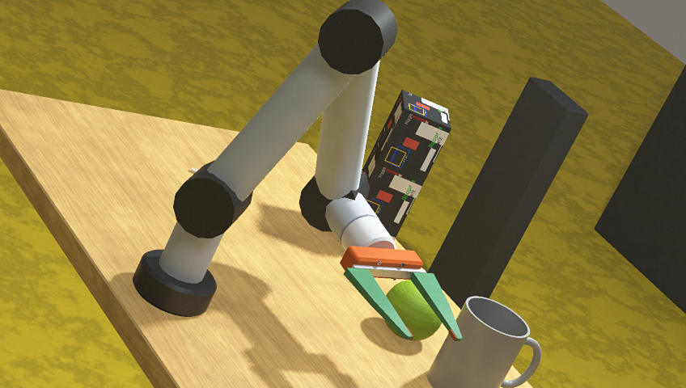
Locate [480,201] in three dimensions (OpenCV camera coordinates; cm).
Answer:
(28.0, 1.6, 346.7)

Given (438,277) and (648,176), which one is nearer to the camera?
(438,277)

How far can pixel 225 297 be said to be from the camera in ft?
6.465

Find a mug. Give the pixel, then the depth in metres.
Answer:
(484,348), 1.957 metres

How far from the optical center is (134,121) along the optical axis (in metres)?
2.322

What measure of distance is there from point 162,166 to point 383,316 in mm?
500

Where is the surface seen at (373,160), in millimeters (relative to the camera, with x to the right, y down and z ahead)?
(40, -44, 2248)

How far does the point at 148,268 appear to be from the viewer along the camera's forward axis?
73.71 inches

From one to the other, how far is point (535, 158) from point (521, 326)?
54.34 inches

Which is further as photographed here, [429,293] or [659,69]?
[659,69]

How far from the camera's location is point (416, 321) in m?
2.043

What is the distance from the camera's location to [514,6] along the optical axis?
7.066 metres

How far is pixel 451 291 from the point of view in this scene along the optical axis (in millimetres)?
3500

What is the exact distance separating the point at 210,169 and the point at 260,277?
9.94 inches

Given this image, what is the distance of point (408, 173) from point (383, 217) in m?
0.070

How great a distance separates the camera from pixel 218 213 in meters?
1.830

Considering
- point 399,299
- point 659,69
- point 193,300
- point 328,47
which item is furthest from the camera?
point 659,69

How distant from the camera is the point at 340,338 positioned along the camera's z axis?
2.006 meters
